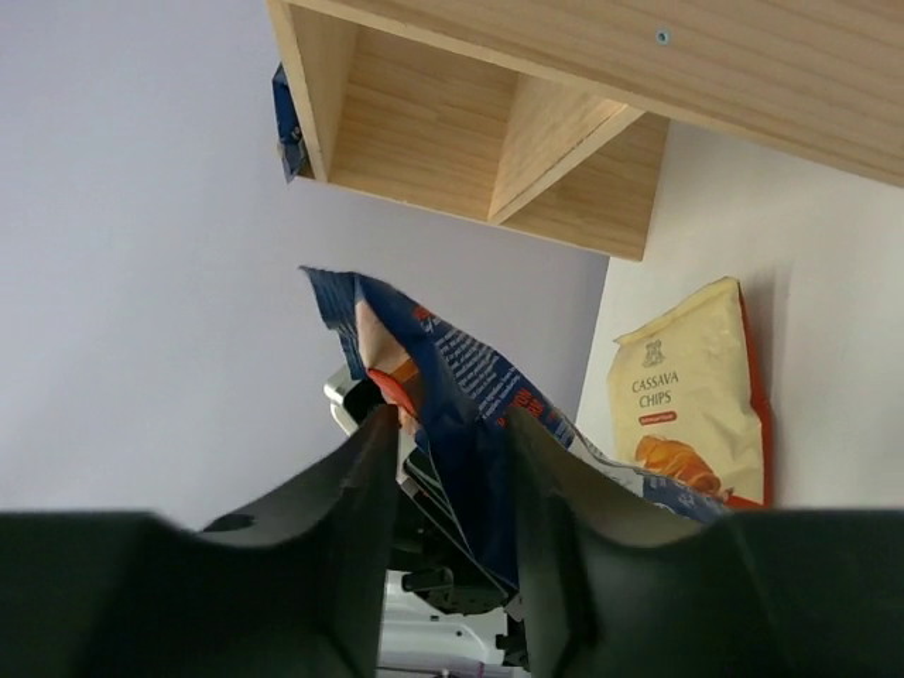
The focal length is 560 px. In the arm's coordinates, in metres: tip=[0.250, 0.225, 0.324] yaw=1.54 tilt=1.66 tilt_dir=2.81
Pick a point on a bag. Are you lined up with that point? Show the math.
Bag: pixel (688, 403)
Spot straight below the gripper: right of the image
Offset right in the image ~ -0.143 m
Offset up in the image ~ 0.269 m
Image right, in the arm's axes = (cos(yaw), sin(yaw)) = (cos(1.54), sin(1.54)) = (0.031, 1.000)
Image up, in the arm's axes = (-sin(yaw), cos(yaw)) = (-1.000, 0.031)
Move = offset right * image right + offset up * image up = -0.143 * (0.031, 1.000) + 0.269 * (-1.000, 0.031) = (-0.273, -0.135) m
Target = tip + move = (0.250, 0.225) + (-0.273, -0.135) = (-0.023, 0.090) m
Distance to move = sqrt((-0.273)**2 + (-0.135)**2) = 0.305 m
Lined up (within 0.02 m)? 0.305 >= 0.02, so no
